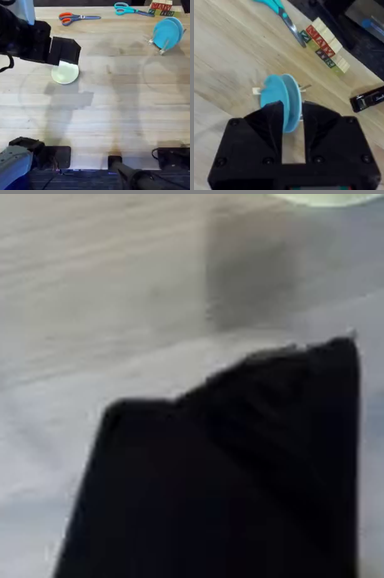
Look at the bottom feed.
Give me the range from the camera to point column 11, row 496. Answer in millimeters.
Approximately 446 mm
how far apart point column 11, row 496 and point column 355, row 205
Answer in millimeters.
Approximately 205 mm
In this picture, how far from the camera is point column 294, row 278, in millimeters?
Approximately 407 mm
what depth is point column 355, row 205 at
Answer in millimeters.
Approximately 396 mm
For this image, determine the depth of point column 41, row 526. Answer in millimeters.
Approximately 449 mm
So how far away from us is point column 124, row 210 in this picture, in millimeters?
Approximately 406 mm
